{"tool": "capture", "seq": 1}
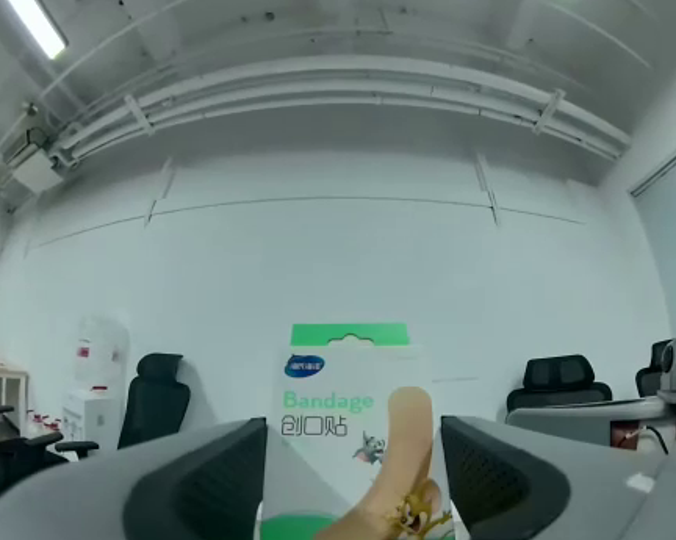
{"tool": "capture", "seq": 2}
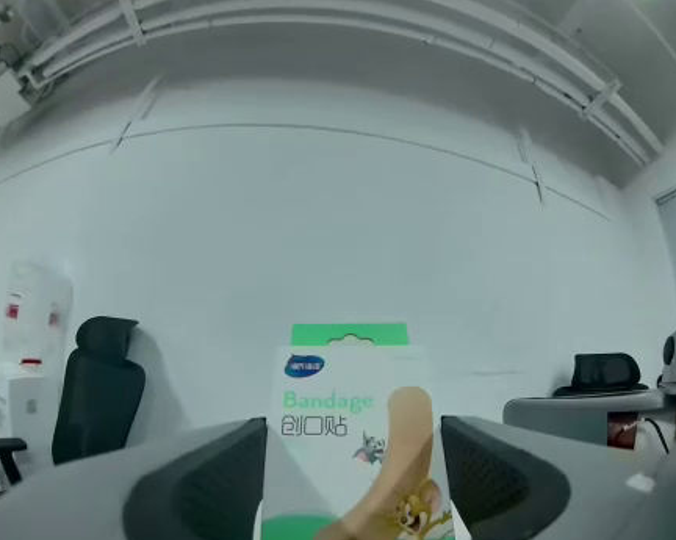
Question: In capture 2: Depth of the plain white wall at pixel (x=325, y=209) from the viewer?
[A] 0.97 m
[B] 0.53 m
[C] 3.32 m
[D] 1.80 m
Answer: [A]

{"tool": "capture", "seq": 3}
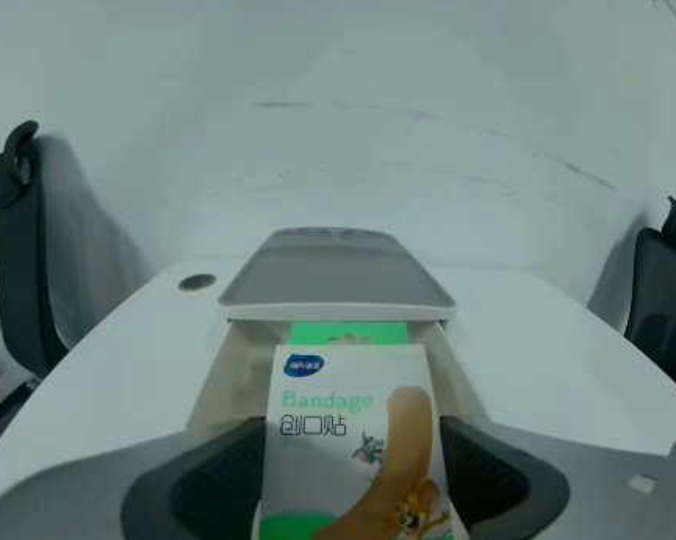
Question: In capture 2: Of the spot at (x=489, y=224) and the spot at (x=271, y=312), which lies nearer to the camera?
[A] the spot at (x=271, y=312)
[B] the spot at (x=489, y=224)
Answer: [A]

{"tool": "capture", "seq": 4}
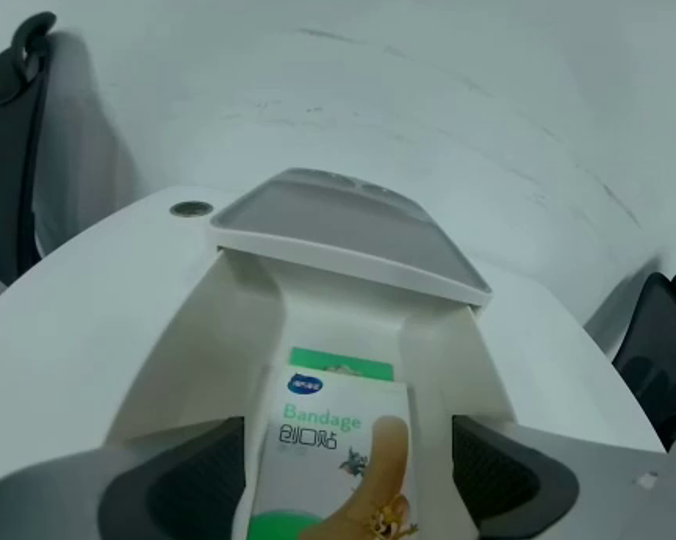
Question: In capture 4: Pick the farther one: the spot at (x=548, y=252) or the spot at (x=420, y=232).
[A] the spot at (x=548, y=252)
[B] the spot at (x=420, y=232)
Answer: [A]

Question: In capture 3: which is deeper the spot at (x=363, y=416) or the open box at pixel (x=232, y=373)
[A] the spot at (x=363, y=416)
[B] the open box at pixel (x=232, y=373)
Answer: [B]

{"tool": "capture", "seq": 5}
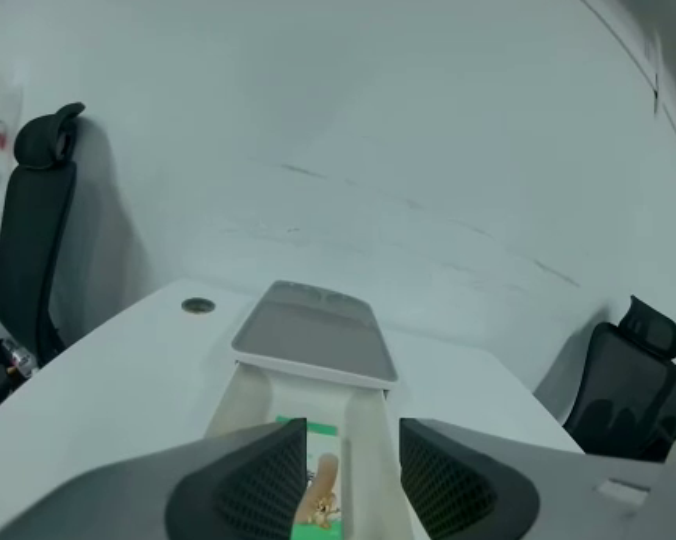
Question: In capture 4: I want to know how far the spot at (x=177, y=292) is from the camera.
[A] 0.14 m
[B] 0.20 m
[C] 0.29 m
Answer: [B]

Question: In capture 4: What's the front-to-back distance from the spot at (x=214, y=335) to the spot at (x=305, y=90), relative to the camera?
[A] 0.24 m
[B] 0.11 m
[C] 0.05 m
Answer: [A]

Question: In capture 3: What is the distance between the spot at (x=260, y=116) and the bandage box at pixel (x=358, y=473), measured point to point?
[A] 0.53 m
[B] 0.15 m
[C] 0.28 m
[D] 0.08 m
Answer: [A]

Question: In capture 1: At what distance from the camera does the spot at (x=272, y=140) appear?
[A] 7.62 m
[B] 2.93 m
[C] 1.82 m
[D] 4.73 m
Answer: [C]

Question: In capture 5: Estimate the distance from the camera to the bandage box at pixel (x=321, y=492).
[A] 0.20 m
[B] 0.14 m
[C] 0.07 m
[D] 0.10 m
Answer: [B]

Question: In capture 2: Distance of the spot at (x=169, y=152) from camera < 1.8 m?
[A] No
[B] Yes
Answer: [B]

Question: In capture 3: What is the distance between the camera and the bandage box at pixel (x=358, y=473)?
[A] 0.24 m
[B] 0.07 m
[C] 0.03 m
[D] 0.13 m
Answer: [B]

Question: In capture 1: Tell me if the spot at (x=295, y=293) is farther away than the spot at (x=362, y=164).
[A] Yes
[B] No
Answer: [B]

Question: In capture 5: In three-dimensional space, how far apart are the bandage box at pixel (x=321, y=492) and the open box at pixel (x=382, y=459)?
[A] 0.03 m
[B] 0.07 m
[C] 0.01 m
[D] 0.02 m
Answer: [B]

